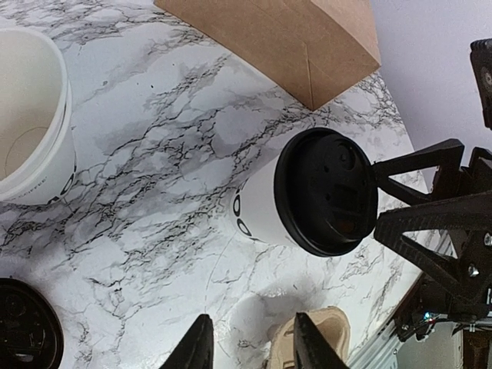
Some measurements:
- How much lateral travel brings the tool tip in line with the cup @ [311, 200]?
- Something like 3.4 cm to the right.
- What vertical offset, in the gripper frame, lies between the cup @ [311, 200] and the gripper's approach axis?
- Looks like 2.0 cm up.
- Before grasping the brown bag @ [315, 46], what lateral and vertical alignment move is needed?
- Shift it 6.9 cm to the right and 12.6 cm up.
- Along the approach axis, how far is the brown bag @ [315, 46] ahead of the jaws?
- Around 23.0 cm forward.
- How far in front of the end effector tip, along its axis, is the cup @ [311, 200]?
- 6.9 cm in the pointing direction.
